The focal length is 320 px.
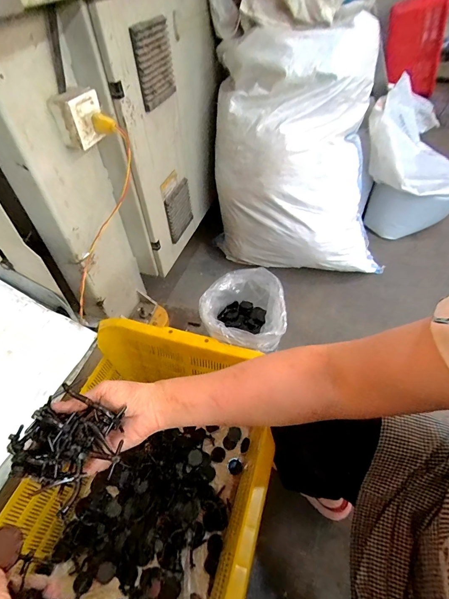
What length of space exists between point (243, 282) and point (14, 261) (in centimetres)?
47.4

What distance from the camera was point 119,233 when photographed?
83.5cm

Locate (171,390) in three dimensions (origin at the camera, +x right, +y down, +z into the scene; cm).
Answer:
(-6.4, 10.8, 38.1)

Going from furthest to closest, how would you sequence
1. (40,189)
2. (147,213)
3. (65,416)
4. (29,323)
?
(147,213) > (29,323) > (40,189) > (65,416)

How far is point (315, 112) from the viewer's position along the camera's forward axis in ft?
2.772

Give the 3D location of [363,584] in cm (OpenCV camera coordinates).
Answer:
(15.7, 32.2, 36.0)

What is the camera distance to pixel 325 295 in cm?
106.1

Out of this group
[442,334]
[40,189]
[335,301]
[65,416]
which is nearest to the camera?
[442,334]

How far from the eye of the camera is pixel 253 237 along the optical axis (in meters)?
1.047

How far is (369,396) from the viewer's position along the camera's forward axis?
0.317m

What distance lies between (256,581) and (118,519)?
0.304 meters

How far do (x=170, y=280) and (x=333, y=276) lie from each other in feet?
1.856

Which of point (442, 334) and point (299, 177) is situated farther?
point (299, 177)

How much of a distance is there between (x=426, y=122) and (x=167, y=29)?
1.471 m

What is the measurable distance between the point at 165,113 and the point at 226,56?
0.872ft

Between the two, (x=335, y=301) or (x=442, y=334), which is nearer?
(x=442, y=334)

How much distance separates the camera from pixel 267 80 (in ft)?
2.684

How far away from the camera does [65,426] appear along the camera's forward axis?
0.329 m

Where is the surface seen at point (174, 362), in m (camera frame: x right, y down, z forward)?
(-0.113, 0.144, 0.724)

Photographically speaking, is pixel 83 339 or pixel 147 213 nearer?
pixel 83 339

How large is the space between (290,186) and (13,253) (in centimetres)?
70.9

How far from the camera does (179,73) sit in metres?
0.786

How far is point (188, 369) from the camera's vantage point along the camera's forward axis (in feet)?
2.359
